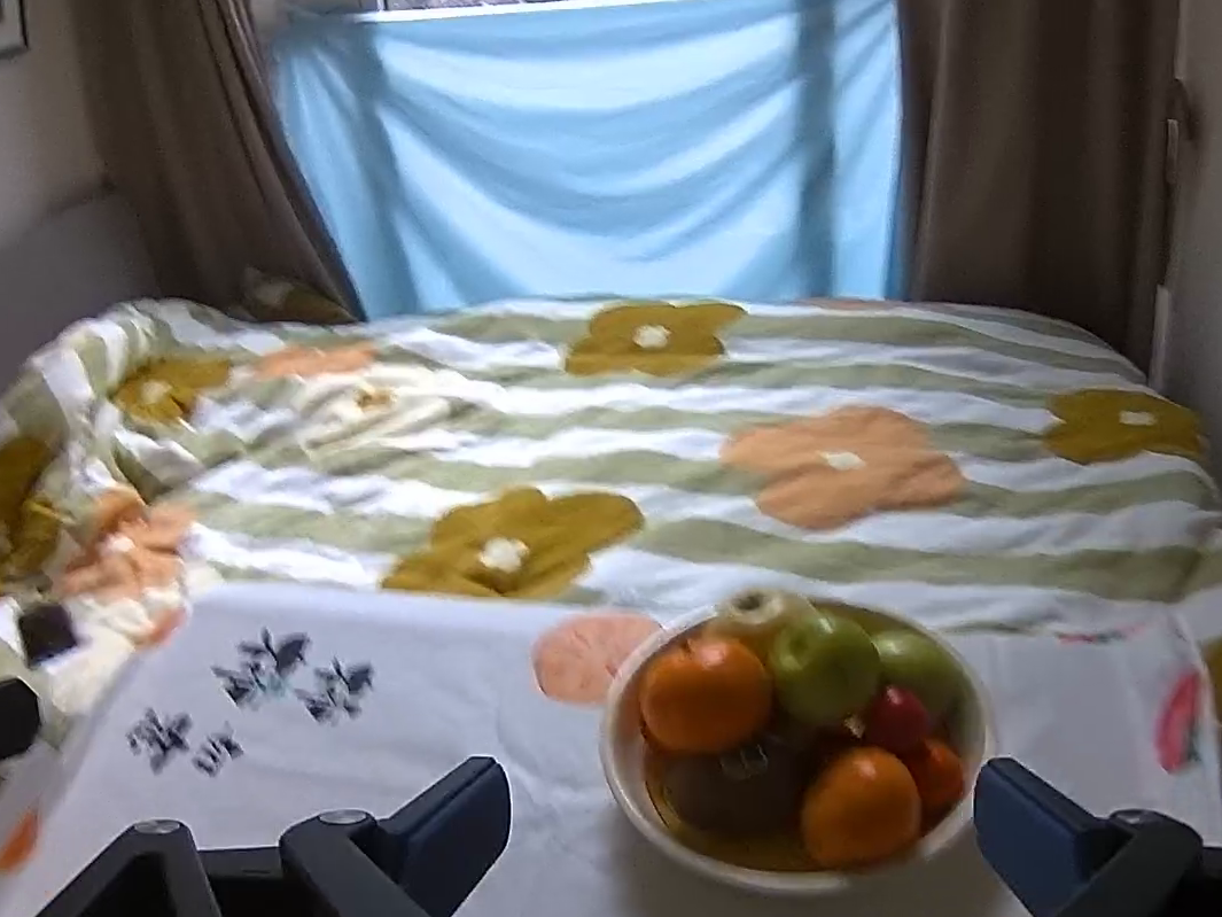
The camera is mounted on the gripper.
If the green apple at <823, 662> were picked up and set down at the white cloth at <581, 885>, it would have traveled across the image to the left.
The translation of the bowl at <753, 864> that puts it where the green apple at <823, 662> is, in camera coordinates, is 0.033 m to the right, 0.094 m up and 0.013 m forward.
